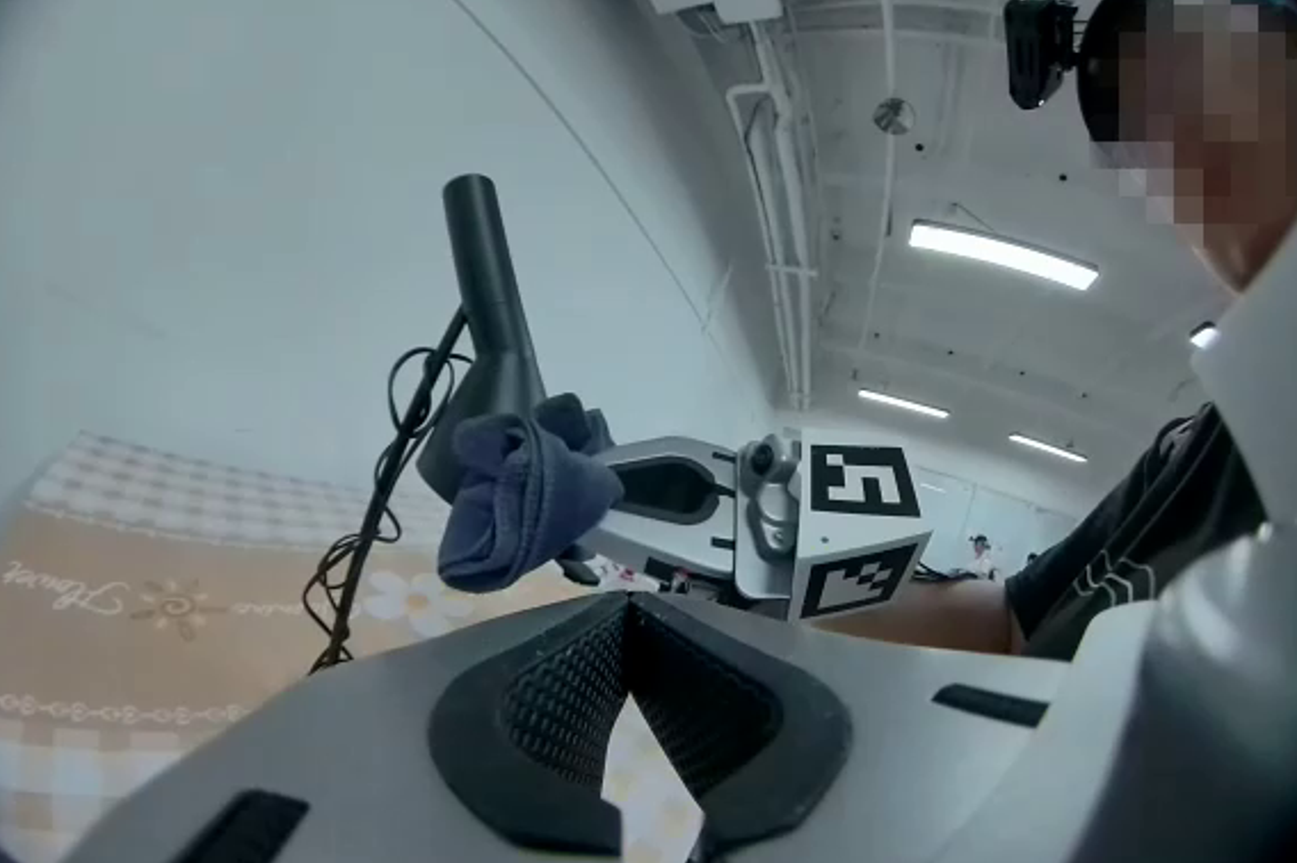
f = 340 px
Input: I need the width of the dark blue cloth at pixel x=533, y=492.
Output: 8.6 centimeters
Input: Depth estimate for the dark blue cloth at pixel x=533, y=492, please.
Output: 15.2 centimeters
